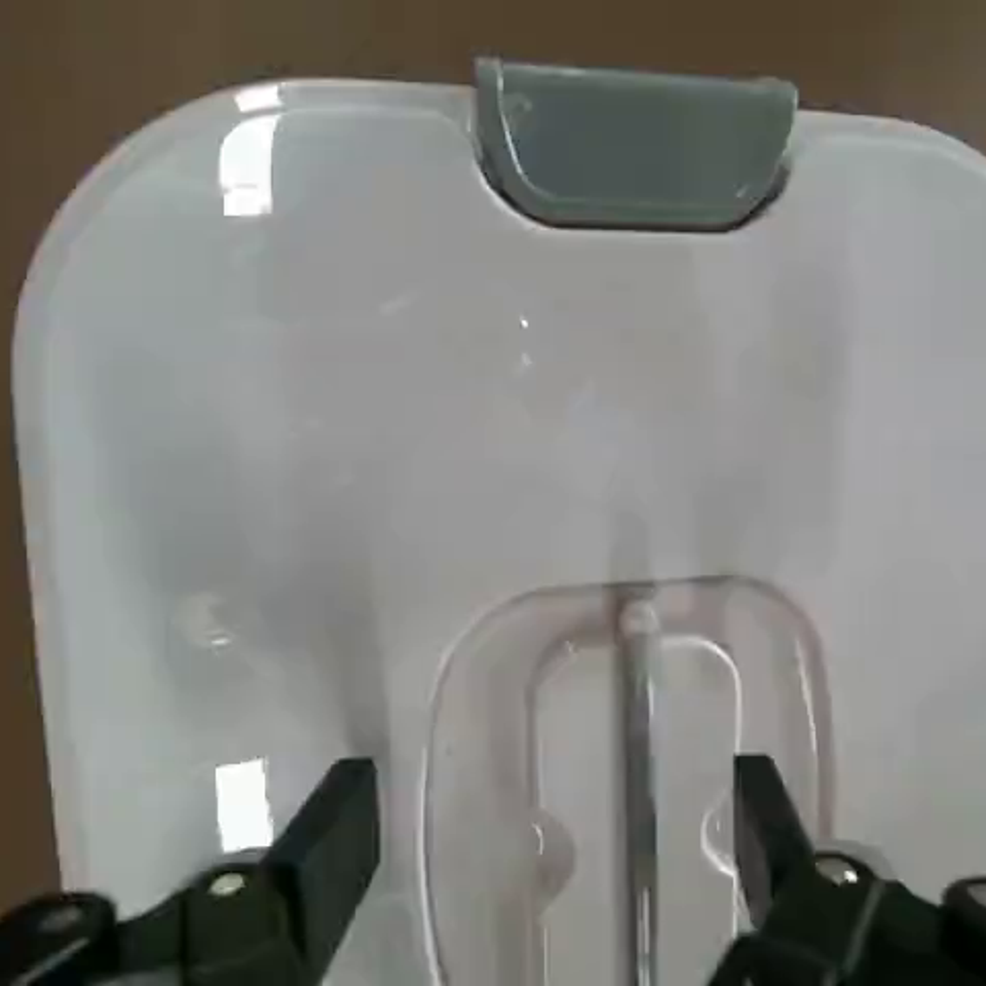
camera depth of the grey clip - 16 cm
the grey clip L/R of the jaws - right
Vertical direction from the tool axis to the grey clip in wrist view - up
